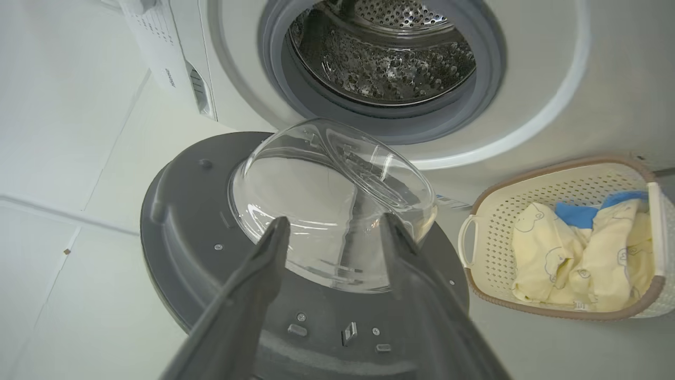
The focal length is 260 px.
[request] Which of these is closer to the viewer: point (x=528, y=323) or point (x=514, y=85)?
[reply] point (x=514, y=85)
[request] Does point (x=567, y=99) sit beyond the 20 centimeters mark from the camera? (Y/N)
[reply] Y
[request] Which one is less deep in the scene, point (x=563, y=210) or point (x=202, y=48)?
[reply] point (x=202, y=48)
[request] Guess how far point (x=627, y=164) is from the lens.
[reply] 33.4 centimeters
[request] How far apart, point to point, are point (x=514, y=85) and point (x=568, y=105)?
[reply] 6.9 centimeters
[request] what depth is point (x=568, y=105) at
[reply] 30.0 centimeters
